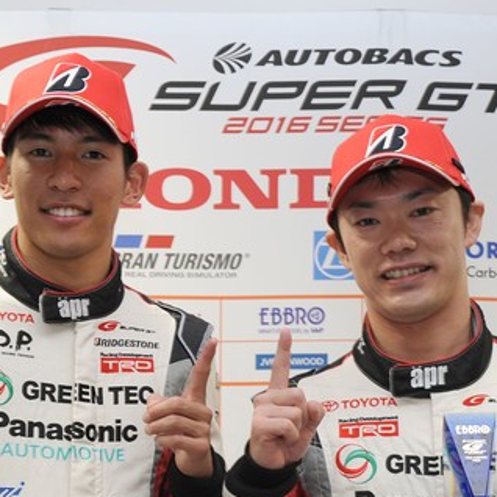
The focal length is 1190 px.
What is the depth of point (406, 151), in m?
1.35
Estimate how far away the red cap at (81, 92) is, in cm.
147.0
